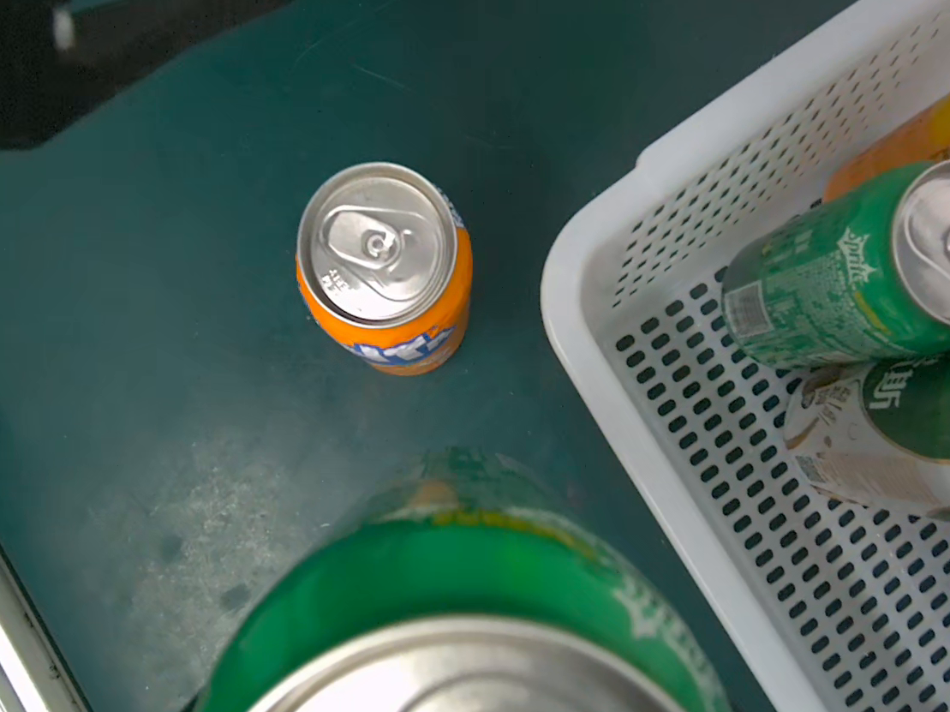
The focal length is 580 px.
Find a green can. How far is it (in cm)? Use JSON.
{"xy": [912, 264], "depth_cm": 19.3}
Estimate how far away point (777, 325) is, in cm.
25.7
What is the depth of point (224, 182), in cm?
32.6
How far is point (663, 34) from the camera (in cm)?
33.6
